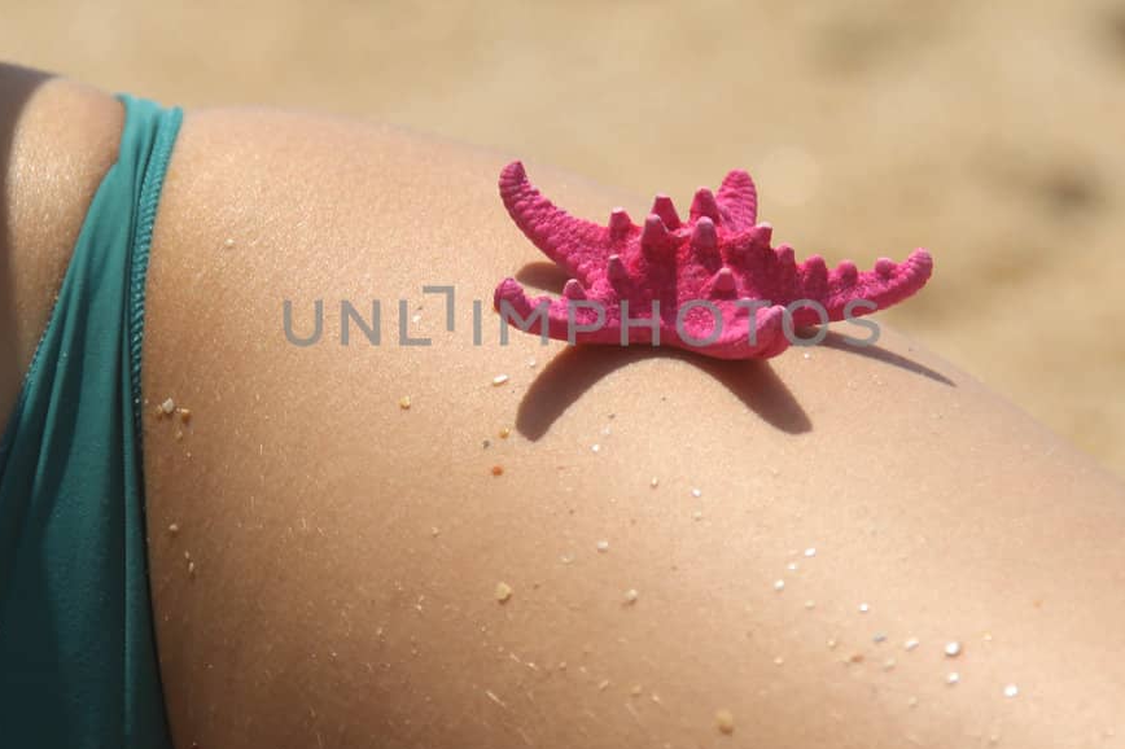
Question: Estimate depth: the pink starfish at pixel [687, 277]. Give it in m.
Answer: Depth: 0.481 m.

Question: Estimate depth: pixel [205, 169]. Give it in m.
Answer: Depth: 0.518 m.

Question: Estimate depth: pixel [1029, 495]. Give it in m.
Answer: Depth: 0.460 m.

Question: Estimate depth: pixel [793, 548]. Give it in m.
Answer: Depth: 0.447 m.

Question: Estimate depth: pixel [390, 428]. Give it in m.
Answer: Depth: 0.478 m.

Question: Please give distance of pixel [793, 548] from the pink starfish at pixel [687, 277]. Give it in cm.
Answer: I'd say 6.4 cm.

